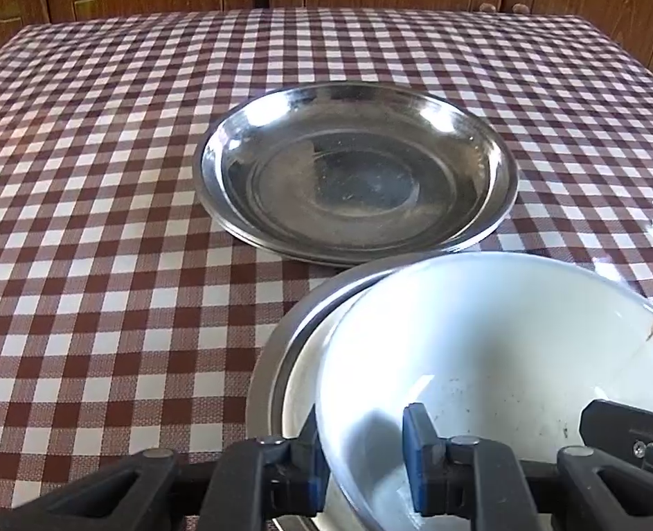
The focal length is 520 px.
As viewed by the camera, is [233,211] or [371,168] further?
[371,168]

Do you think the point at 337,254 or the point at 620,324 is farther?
the point at 337,254

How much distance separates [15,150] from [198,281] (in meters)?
0.255

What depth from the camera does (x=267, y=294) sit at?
11.14 inches

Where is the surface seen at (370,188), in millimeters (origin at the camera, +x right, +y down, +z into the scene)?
(29, -51, 342)

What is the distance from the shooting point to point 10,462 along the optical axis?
206mm

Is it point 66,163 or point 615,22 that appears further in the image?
point 615,22

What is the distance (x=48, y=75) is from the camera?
0.497m

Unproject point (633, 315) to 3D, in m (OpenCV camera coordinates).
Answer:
(0.103, 0.016, 0.151)

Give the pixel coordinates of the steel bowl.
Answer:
(280, 351)

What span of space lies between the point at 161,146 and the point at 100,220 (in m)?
0.089

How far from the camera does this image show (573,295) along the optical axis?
16.3 centimetres

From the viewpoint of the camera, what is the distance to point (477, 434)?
16.3cm

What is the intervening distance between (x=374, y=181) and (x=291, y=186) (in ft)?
0.187

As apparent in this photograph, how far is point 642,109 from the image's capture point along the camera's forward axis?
0.476 m

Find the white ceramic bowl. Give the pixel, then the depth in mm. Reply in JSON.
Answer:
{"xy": [512, 338], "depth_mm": 171}

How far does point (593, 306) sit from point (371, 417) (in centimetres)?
8.6

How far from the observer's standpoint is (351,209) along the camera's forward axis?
1.070 ft

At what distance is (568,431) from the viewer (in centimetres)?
15.7
